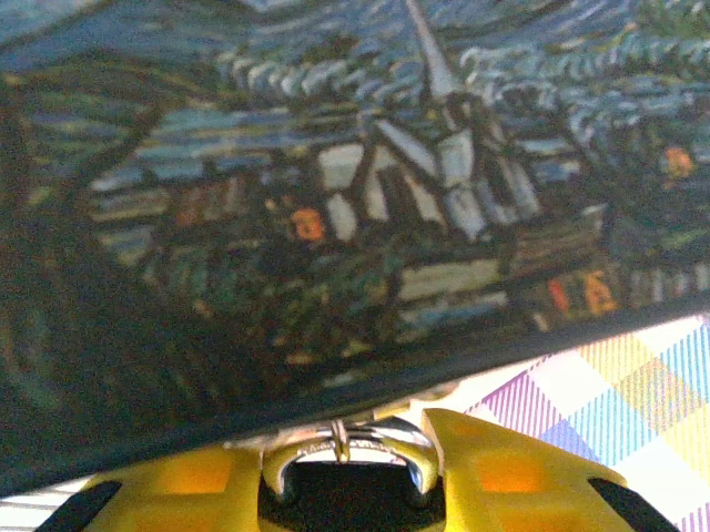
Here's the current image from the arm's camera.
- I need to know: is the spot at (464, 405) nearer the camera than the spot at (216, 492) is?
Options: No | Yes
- No
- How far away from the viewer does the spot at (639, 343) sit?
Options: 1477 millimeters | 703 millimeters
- 703 millimeters
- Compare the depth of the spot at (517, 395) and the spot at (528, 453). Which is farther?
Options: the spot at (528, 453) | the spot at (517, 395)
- the spot at (517, 395)
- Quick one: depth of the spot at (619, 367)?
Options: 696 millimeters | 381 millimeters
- 696 millimeters
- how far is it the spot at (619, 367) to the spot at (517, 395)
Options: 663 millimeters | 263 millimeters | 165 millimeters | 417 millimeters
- 165 millimeters
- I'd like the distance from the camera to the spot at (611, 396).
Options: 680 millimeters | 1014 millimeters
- 680 millimeters
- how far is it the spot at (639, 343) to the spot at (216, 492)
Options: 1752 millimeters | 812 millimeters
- 812 millimeters
